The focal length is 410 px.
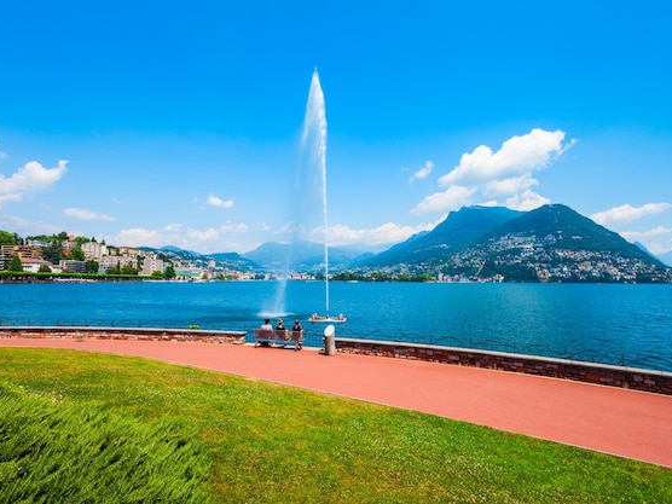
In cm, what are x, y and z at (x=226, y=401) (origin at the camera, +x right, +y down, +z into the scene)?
(-280, 385, 1052)

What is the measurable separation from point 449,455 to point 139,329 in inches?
796

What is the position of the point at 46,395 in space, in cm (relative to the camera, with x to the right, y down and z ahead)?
(-627, 312, 887)

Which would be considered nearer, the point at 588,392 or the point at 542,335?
the point at 588,392

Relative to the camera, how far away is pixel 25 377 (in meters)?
11.8

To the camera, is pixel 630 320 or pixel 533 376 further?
pixel 630 320

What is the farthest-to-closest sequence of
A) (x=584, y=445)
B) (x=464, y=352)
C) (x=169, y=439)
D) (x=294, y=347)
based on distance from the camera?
(x=294, y=347)
(x=464, y=352)
(x=584, y=445)
(x=169, y=439)

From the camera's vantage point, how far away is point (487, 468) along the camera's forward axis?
24.8ft

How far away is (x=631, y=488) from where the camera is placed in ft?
23.3

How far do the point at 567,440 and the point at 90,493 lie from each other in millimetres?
9550

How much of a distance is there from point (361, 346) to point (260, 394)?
8.58 m

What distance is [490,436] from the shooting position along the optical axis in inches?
361

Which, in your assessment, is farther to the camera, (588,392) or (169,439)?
(588,392)

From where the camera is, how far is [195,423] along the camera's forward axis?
28.5 ft

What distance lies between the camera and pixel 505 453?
8296mm

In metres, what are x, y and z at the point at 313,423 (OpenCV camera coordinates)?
(-0.51, 3.94, 9.41)

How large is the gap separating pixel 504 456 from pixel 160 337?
65.8 feet

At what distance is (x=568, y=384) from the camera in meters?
14.3

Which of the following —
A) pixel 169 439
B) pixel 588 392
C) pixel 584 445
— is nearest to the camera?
pixel 169 439

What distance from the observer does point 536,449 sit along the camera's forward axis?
8621 mm

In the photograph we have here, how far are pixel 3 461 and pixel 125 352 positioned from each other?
15.8 metres

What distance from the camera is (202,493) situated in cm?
564

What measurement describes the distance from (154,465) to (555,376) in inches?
563
